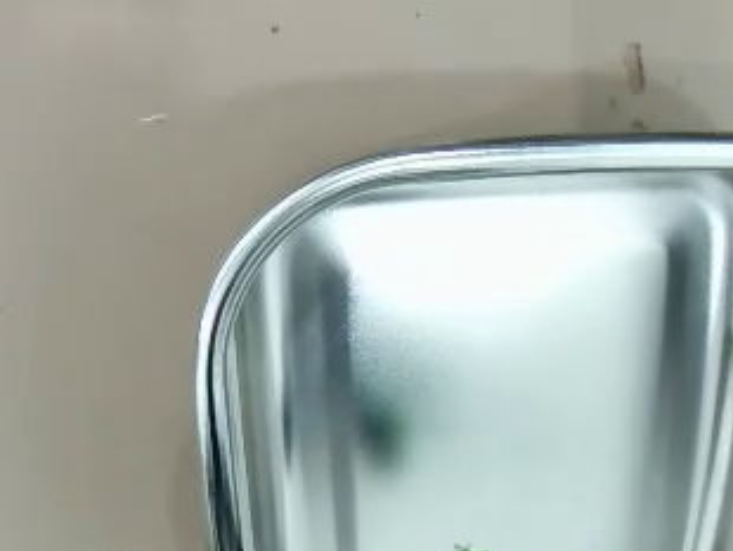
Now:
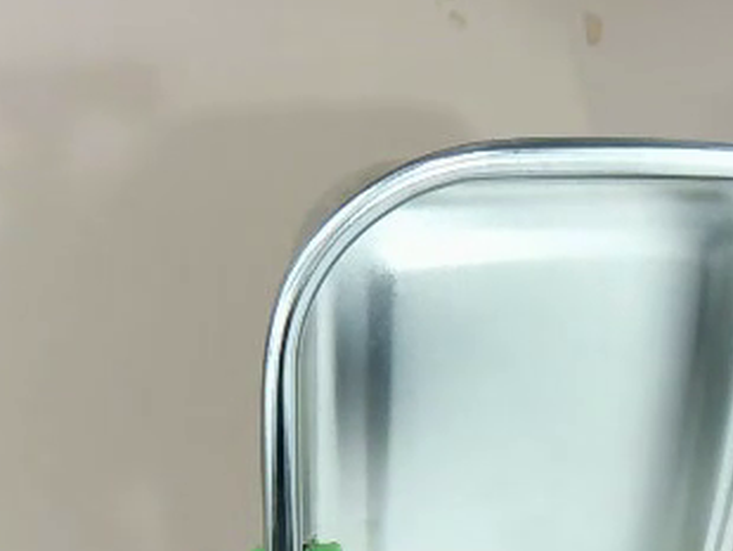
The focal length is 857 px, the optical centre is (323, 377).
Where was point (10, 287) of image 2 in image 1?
out of view
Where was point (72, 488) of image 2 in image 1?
out of view
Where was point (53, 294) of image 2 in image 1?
out of view
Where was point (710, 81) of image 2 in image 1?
out of view
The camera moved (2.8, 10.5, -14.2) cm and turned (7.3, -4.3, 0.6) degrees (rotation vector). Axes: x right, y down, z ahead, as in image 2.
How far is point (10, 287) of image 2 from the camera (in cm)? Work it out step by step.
Match in image 1: out of view, so can't triangulate
Estimated depth ≈ 32.0 cm
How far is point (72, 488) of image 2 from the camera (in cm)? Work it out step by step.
Match in image 1: out of view, so can't triangulate
Estimated depth ≈ 34.3 cm
